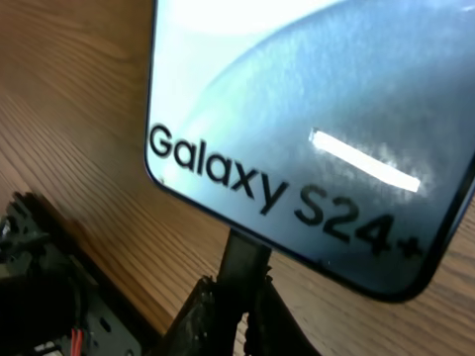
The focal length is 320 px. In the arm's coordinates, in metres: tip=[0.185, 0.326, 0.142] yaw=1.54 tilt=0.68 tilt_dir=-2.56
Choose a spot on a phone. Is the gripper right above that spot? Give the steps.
Phone: at (332, 104)
Going straight down, the gripper lands at: (242, 294)
Gap right in the picture ≈ 0.032 m
Gap up in the picture ≈ 0.044 m
Picture right, in the arm's axes = (cos(yaw), sin(yaw)) = (cos(1.54), sin(1.54)) = (0.031, 1.000)
Picture up, in the arm's axes = (-sin(yaw), cos(yaw)) = (-1.000, 0.031)
Move = gap right × picture right + gap up × picture up = 0.032 × (0.031, 1.000) + 0.044 × (-1.000, 0.031) = (-0.043, 0.033) m
Target = tip + move = (0.185, 0.326) + (-0.043, 0.033) = (0.142, 0.359) m
Distance to move = √((-0.043)² + 0.033²) = 0.054 m
Lined up (within 0.02 m)? 0.054 ≥ 0.02, so no
